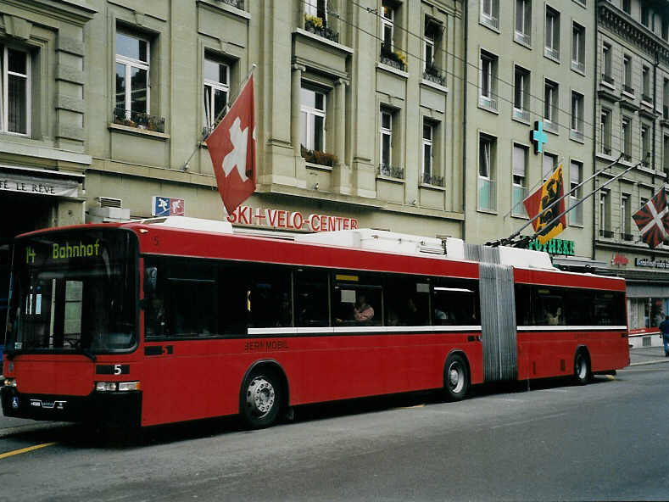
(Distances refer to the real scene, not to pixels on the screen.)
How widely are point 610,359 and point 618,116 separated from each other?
62.2 feet

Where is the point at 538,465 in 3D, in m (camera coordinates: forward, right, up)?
(8.89, 2.19, -2.30)

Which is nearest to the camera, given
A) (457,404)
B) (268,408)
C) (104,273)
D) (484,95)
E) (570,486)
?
(570,486)

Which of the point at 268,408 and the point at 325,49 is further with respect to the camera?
the point at 325,49

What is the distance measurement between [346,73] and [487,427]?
1397 cm

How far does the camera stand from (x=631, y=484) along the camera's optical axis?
794 cm

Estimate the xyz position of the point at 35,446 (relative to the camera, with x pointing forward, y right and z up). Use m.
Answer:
(10.39, -3.75, -2.45)

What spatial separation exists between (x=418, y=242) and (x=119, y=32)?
7.87m

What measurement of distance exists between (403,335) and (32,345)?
22.0 feet

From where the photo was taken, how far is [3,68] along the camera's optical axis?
15.4 meters

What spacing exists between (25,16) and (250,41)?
20.8 feet

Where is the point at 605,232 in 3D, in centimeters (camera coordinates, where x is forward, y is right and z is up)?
(3634, 1186, 80)

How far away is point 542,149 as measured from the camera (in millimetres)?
33320

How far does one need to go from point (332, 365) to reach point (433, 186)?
14.8m

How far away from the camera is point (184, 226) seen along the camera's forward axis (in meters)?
11.3

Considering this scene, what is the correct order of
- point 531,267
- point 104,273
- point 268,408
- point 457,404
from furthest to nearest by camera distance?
point 531,267
point 457,404
point 268,408
point 104,273

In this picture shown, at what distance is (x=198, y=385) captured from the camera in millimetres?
10945

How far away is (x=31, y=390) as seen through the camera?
34.5 ft

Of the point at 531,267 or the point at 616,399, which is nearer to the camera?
the point at 616,399

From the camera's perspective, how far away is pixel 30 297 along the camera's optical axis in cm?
1084

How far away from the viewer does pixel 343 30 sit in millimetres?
23548

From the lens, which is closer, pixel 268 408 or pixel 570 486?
pixel 570 486

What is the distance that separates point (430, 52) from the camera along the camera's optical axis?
90.8ft
